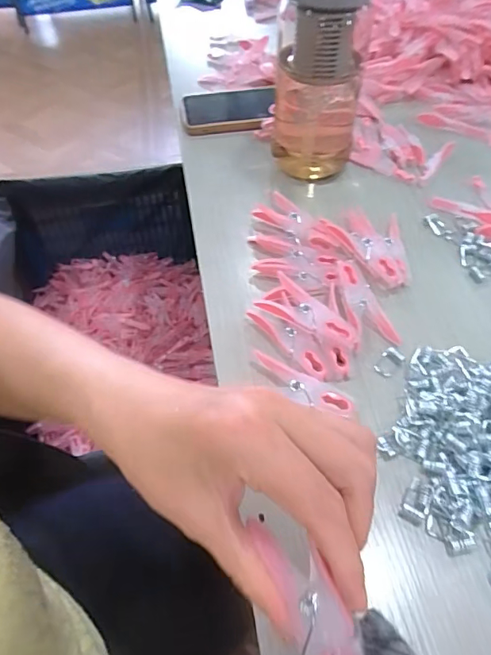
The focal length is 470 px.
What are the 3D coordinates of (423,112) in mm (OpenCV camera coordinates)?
(200, -243, 518)

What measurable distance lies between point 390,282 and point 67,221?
0.955m

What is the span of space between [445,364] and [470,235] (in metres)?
0.145

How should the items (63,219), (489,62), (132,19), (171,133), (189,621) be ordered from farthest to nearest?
(132,19) > (171,133) > (63,219) > (489,62) > (189,621)

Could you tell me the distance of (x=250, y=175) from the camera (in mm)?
492

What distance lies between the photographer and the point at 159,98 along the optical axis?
186.0 cm

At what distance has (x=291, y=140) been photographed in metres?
0.511

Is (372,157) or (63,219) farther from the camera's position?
(63,219)

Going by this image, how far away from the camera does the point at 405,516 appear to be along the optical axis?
0.938 ft

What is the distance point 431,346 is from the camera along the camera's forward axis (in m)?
0.350

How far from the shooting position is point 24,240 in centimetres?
114.4

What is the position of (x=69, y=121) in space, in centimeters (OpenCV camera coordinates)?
(-72.1, -84.6, 188.8)

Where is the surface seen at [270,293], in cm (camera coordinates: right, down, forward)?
(2.0, -2.8, 38.1)

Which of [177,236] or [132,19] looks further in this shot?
[132,19]

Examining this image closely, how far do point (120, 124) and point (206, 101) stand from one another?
152.3 centimetres

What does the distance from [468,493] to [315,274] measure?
7.58 inches

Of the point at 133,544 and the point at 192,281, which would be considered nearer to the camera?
the point at 133,544

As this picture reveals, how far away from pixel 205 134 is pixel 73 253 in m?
0.764

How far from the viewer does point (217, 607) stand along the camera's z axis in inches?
19.04

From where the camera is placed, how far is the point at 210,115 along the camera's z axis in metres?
0.550

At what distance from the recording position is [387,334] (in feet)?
1.168

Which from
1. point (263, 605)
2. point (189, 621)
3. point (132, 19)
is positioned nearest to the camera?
point (263, 605)

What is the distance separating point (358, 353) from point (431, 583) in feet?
0.489
